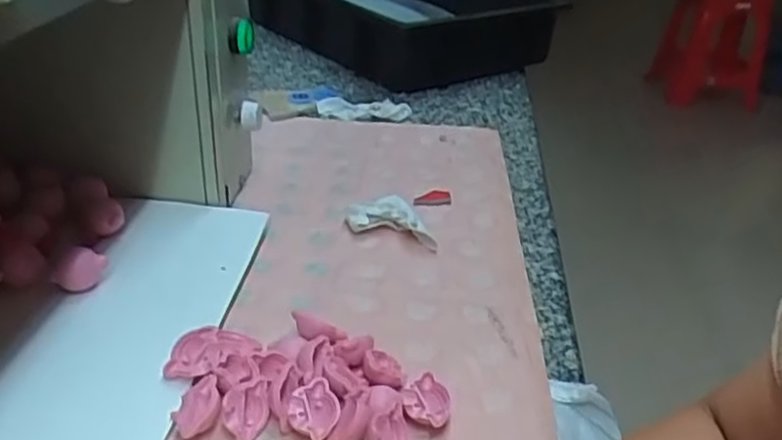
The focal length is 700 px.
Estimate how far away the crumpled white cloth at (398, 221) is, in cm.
58.3
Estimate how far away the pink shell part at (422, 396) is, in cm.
40.8
